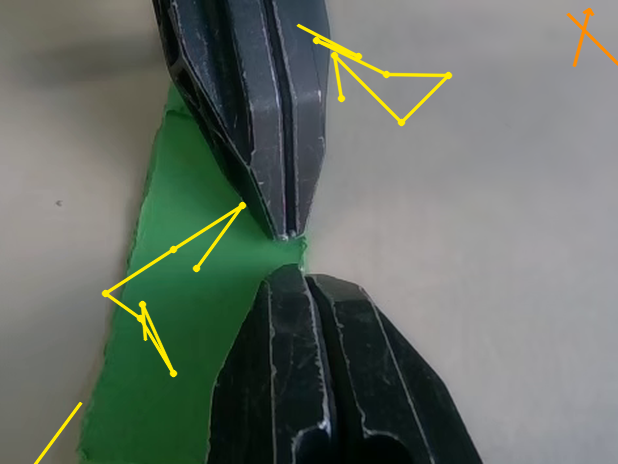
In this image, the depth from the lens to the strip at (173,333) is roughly 9.8 centimetres.
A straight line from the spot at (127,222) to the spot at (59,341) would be 2.9 centimetres long.
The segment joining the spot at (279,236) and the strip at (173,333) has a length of 2.8 centimetres.
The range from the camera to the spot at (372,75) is 13.8 centimetres.
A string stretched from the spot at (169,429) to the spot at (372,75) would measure 10.0 centimetres.
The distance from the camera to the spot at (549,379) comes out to 10.2 centimetres.
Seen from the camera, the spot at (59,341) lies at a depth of 9.6 centimetres.
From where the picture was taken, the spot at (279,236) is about 10.5 centimetres away.
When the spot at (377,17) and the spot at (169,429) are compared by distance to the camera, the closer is the spot at (169,429).
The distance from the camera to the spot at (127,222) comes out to 11.1 centimetres.
